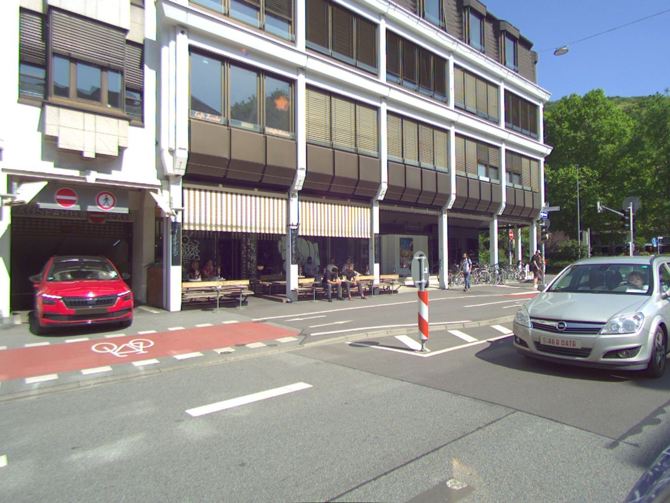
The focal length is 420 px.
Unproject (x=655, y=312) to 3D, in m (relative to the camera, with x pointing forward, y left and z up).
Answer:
(4.94, -3.85, -0.70)

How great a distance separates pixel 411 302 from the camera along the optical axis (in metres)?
13.6

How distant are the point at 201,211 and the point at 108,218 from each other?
13.0 feet

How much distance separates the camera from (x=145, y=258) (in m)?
13.8

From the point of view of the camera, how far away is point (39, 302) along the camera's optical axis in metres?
8.30

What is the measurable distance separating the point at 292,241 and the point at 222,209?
2.62m

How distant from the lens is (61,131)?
32.7 feet

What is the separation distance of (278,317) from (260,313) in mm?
895

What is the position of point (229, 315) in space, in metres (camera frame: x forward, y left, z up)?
(11.15, 2.81, -1.62)

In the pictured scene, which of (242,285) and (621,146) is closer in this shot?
(242,285)

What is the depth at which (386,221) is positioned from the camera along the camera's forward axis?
21.1 m

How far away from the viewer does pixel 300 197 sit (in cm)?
1454

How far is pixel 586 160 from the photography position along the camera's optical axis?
3000 inches

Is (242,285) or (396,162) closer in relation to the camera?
(242,285)

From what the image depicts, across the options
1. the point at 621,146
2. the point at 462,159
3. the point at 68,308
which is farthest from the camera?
the point at 621,146

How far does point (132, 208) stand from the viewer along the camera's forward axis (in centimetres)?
1415

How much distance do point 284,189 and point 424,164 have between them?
22.9ft

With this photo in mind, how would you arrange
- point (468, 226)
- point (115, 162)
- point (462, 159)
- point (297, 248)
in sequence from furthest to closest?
1. point (468, 226)
2. point (462, 159)
3. point (297, 248)
4. point (115, 162)

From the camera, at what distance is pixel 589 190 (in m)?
75.1

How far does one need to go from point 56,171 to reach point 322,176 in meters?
7.74

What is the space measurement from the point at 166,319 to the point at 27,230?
25.0ft

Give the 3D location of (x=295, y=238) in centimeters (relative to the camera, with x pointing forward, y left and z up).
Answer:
(1430, 136, 42)

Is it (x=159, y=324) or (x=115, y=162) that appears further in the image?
(x=115, y=162)
